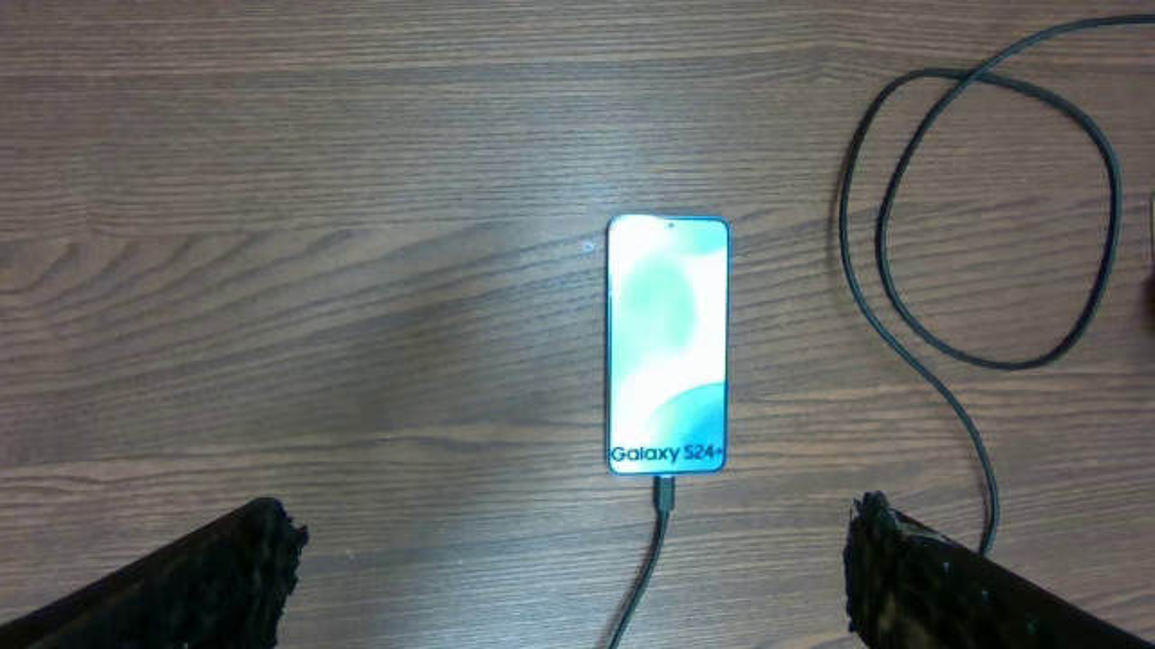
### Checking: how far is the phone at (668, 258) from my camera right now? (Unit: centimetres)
roughly 35.6 centimetres

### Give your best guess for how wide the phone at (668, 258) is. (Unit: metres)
roughly 0.074 metres

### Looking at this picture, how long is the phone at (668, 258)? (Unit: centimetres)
roughly 15.7 centimetres

